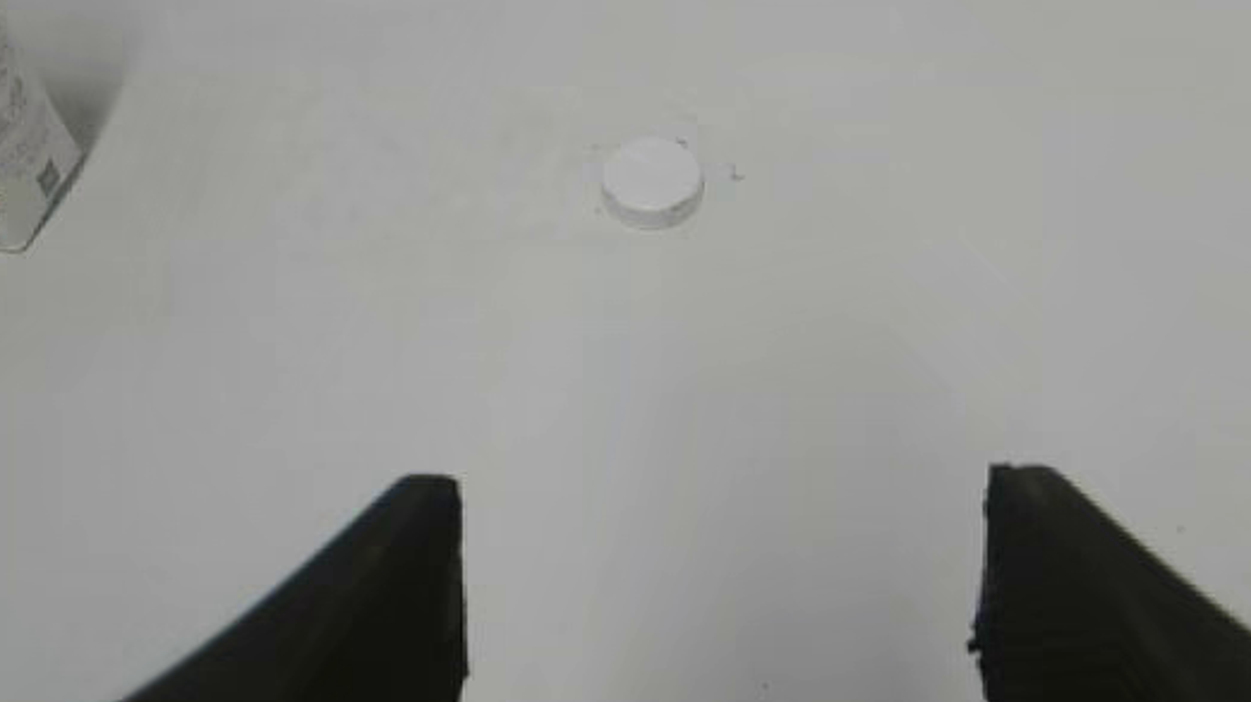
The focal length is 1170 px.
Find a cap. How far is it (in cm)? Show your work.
Position in the image: (655, 178)
Edge pixels: (600, 182), (703, 182)
Apparent span = 703 - 600 = 103 px
Actual span: about 4.0 cm
Distance = focal length * actual span / apparent span = 1170 * 4.0 / 103 = 45.4 cm
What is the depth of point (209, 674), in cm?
8.2
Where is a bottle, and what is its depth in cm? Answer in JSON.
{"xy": [10, 128], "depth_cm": 40.6}
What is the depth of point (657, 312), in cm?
42.5
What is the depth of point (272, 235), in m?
0.439
